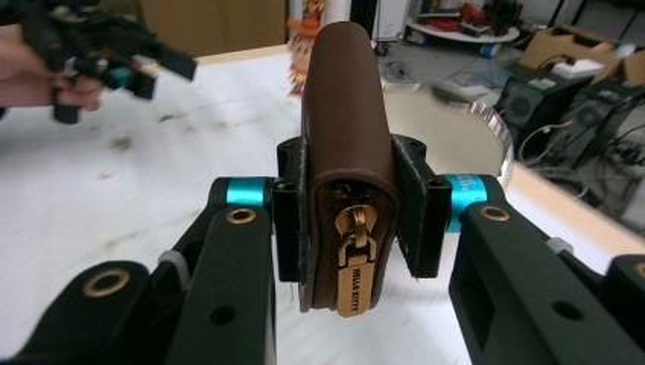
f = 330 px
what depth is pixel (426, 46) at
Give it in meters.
Depth: 2.616 meters.
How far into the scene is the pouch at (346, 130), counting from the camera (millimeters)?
Around 105 millimeters.
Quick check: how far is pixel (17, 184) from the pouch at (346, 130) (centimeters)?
Just about 35.5 centimeters.
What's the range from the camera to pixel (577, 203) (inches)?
I'd say 13.4 inches.
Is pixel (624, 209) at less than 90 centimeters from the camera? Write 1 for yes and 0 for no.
0
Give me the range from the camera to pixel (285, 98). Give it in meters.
It's about 0.470 meters away.
